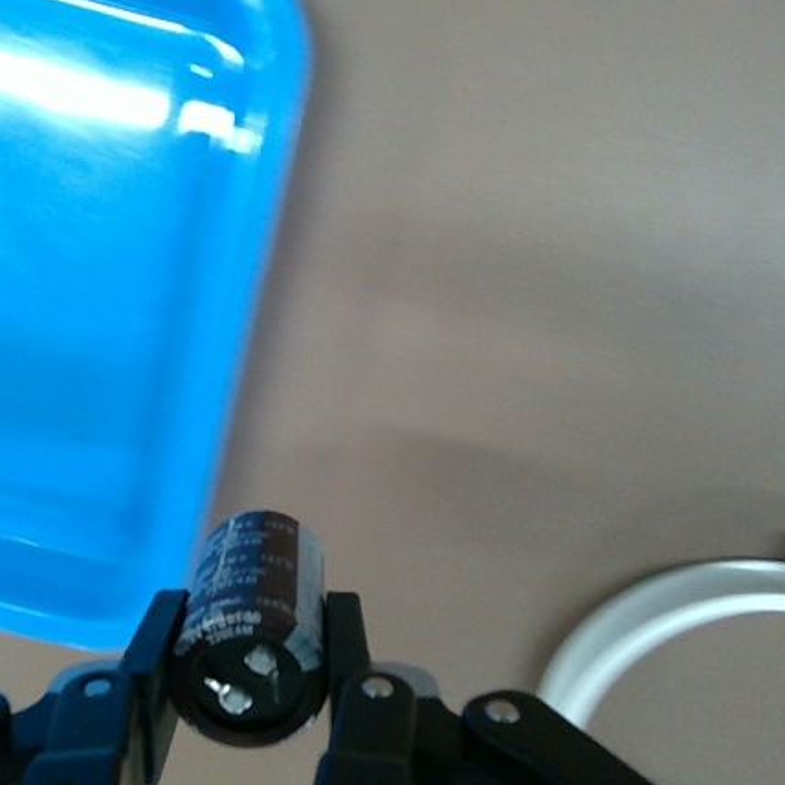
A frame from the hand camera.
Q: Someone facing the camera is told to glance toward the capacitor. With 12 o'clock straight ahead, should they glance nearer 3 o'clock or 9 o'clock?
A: 3 o'clock.
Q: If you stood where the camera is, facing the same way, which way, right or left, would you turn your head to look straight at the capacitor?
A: Left.
